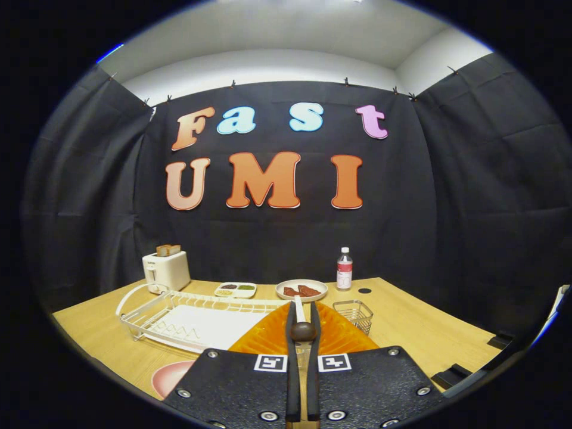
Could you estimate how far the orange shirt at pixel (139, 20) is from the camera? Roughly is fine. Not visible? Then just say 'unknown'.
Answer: unknown
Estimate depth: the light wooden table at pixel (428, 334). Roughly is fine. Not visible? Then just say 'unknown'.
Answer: 266 mm
